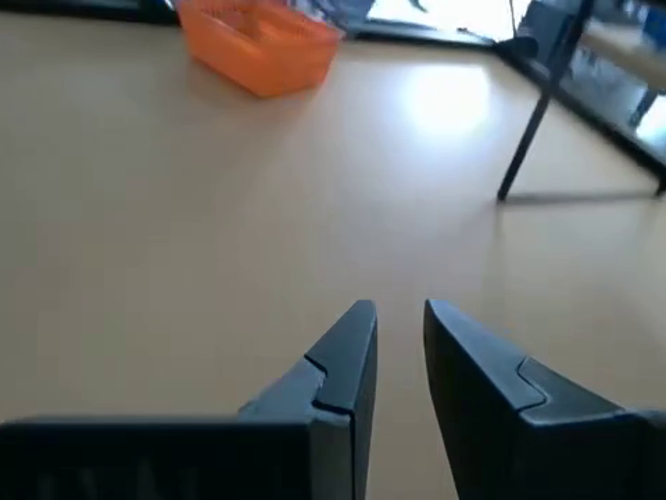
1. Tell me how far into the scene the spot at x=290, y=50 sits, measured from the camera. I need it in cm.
43.3 centimetres.
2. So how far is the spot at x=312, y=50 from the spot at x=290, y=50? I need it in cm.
3.0 centimetres.
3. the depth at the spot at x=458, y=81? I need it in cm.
59.1 centimetres.
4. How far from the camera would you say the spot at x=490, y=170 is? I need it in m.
0.426 metres.
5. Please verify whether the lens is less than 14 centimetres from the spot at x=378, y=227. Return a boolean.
False
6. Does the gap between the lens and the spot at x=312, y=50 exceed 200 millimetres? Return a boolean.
True
